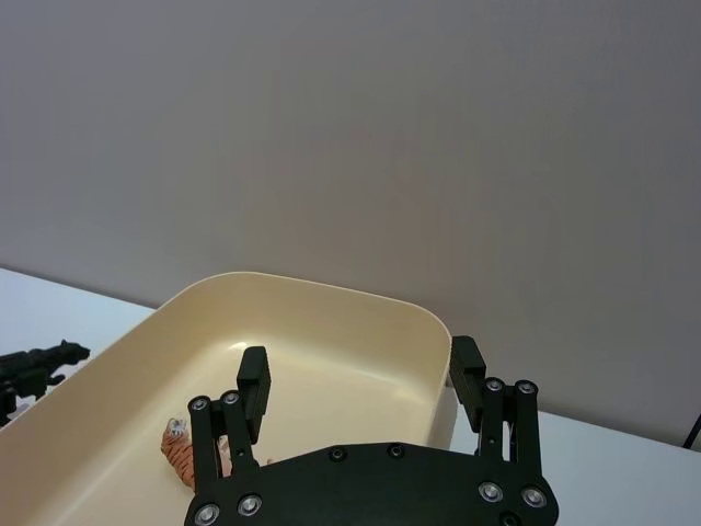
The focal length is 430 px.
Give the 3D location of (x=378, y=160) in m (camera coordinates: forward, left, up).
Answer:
(0.318, -0.019, 0.076)

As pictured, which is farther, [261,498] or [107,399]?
[107,399]

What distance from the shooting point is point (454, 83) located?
27.6 cm

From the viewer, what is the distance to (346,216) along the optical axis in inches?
13.82

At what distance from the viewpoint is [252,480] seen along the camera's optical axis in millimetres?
107

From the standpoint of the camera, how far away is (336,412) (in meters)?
0.37

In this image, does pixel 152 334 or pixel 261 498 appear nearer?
pixel 261 498

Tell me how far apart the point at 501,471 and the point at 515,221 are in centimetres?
22.6

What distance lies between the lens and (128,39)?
345 millimetres

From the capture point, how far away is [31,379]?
34.1 centimetres

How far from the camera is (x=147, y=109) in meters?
0.37

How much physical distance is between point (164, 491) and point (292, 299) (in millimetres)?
180

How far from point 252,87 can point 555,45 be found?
210 millimetres

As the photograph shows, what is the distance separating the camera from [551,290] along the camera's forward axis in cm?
31.8

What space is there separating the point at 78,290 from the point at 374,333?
1.293 feet

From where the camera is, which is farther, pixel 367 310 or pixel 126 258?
pixel 126 258

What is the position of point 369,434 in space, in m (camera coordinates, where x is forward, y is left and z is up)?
(0.349, -0.014, -0.139)

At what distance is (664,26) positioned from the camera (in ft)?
0.73

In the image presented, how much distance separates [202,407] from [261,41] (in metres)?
0.26

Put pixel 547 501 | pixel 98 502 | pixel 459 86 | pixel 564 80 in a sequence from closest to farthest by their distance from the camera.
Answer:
pixel 547 501, pixel 564 80, pixel 459 86, pixel 98 502

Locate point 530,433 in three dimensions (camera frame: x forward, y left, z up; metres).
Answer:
(0.133, -0.055, -0.053)

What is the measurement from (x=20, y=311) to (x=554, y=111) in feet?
1.93

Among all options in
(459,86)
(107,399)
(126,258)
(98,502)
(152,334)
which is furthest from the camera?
(126,258)
